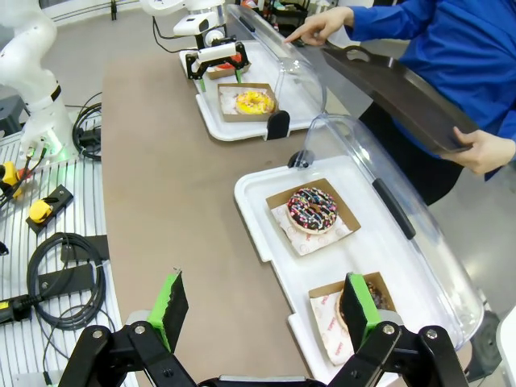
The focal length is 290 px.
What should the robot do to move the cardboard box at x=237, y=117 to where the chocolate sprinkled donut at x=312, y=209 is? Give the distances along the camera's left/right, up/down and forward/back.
Right 148mm, then down 214mm, then back 153mm.
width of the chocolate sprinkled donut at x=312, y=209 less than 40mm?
No.
